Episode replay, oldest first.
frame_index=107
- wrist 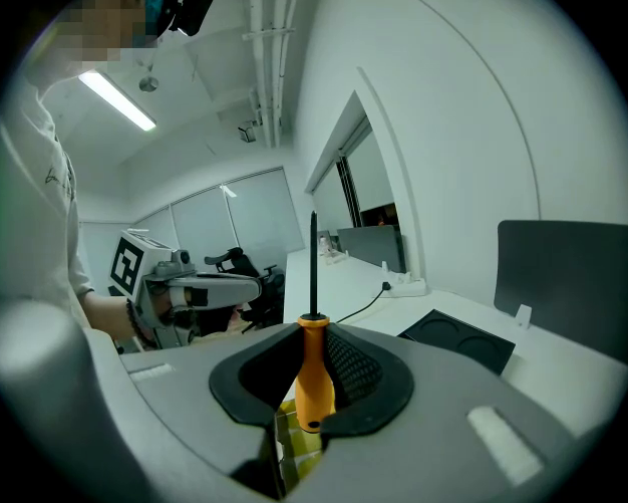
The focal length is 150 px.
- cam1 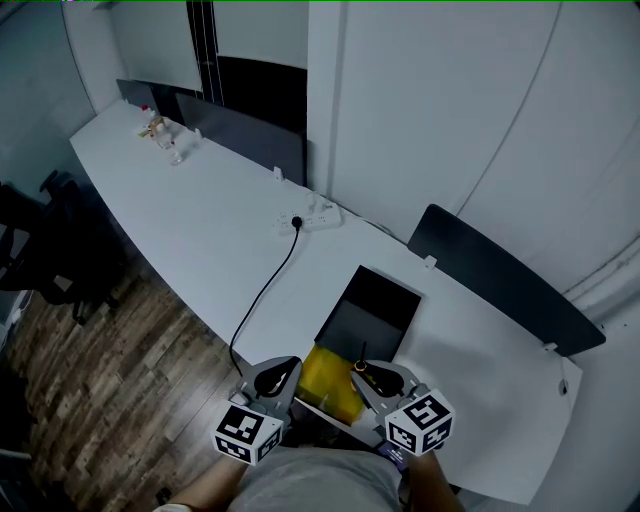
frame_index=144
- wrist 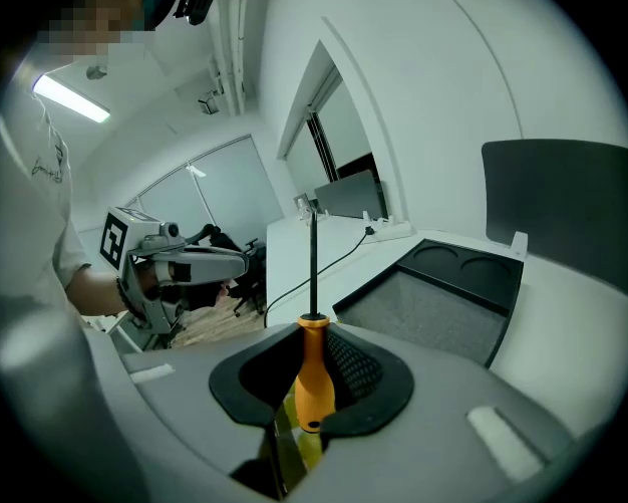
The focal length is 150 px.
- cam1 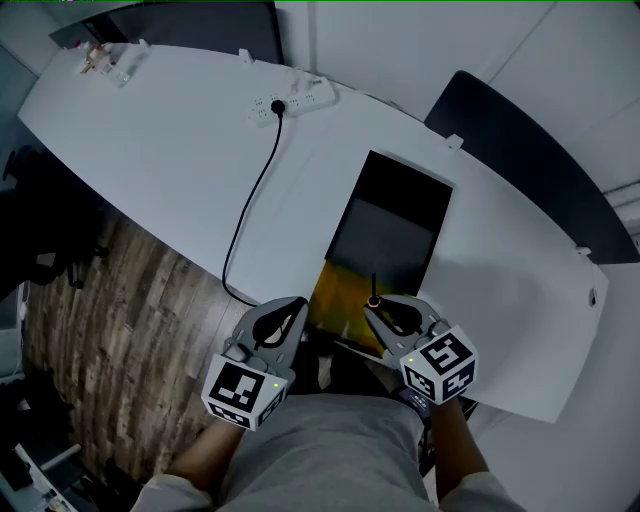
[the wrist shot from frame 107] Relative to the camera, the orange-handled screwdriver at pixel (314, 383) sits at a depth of 0.10 m.
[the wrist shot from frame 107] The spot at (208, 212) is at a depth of 2.42 m.
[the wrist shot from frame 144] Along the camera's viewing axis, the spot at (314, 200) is 2.05 m out.
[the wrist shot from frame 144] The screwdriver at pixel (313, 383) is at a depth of 0.10 m.
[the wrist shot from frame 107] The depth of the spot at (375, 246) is 0.85 m.
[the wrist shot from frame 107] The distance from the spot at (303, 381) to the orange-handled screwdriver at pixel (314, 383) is 0.01 m.
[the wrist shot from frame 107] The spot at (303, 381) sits 0.10 m from the camera.
